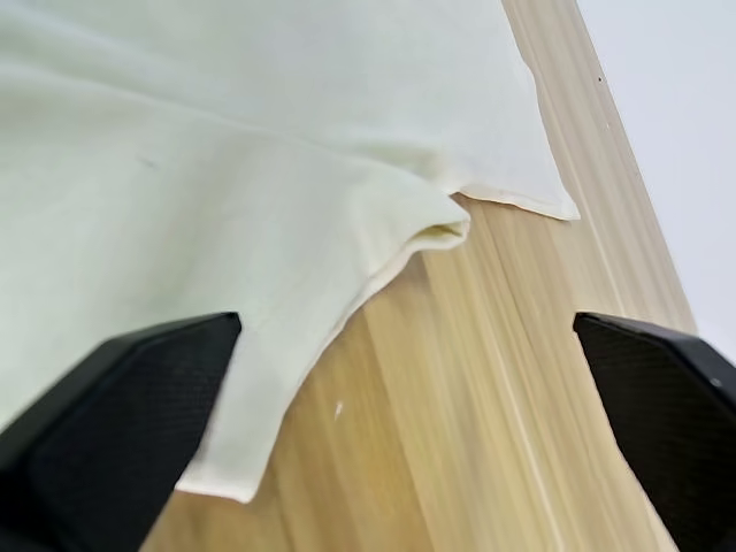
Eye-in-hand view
Quick one: how much further out is the point at (473,385) than the point at (639,466)? Use m. Digits only.
0.10
distance from camera to the point at (171,346)? Use m. Digits only.
0.07
Please tell me the depth of the point at (411,520) as seen from the camera. Use m. Digits only.
0.13
Out of the point at (551,259) and the point at (459,497), which is closer in?
point at (459,497)
Quick one: depth of the point at (321,439)? Use m. Digits only.
0.12
If you stretched a string from the point at (321,439) straight to the point at (639,466), how long would it be? Use m. Digits only.
0.09
